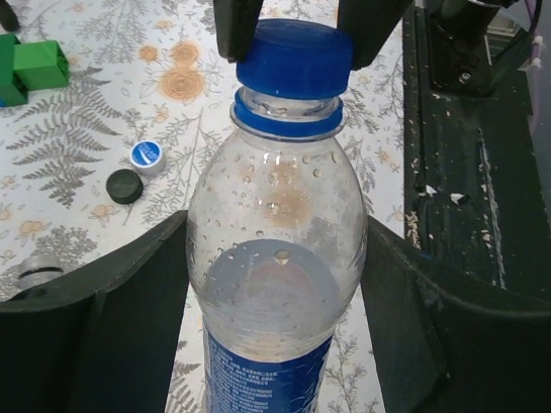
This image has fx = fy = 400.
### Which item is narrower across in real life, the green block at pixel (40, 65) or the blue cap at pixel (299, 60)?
The blue cap

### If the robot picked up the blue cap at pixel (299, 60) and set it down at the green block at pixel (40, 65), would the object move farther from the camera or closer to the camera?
Farther

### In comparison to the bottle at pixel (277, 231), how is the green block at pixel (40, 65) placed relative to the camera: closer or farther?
Farther

